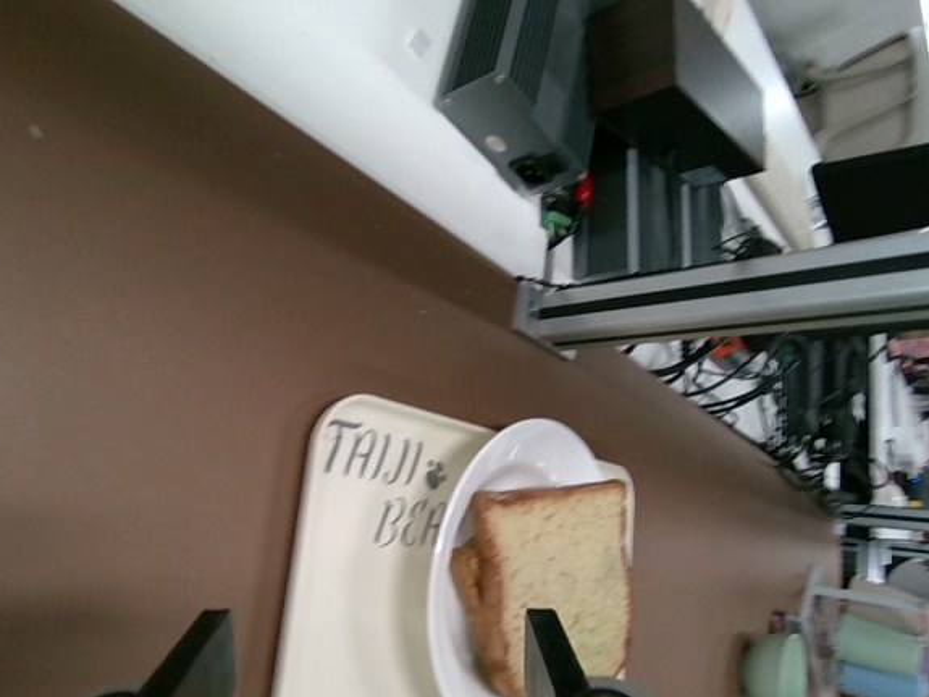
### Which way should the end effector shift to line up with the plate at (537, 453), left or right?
Right.

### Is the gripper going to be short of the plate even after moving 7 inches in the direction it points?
Yep.

